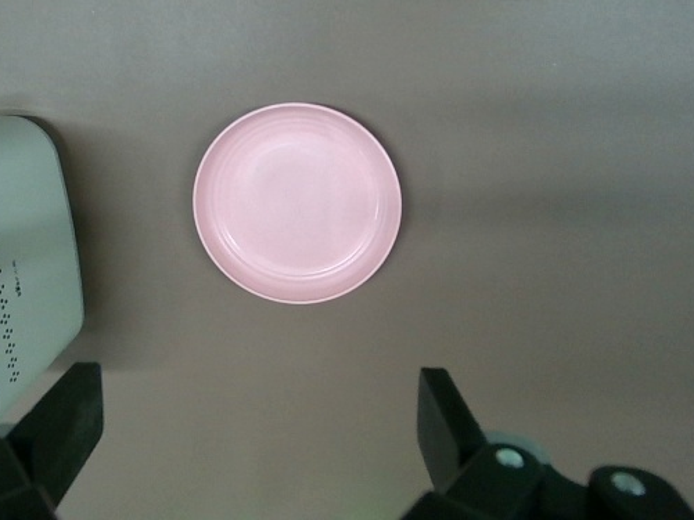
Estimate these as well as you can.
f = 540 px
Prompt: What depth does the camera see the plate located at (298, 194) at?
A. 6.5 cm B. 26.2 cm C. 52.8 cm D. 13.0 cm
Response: C.

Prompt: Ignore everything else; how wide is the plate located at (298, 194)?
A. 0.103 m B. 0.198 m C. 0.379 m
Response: B.

